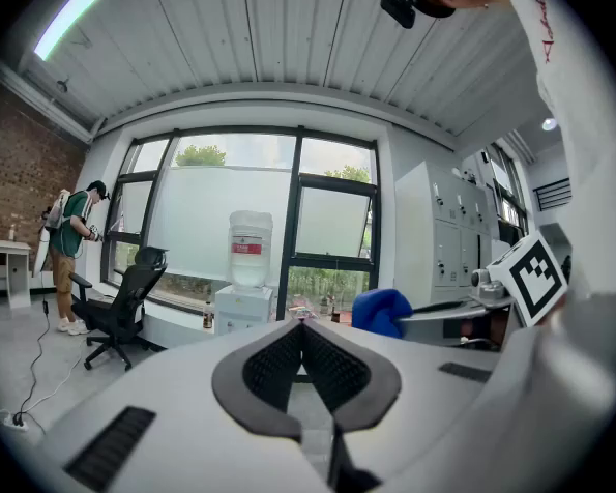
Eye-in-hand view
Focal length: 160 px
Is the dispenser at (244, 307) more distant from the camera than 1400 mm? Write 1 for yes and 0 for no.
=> 0
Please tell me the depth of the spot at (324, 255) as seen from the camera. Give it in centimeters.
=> 152.0 cm
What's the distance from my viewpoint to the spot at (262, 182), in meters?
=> 1.574 m
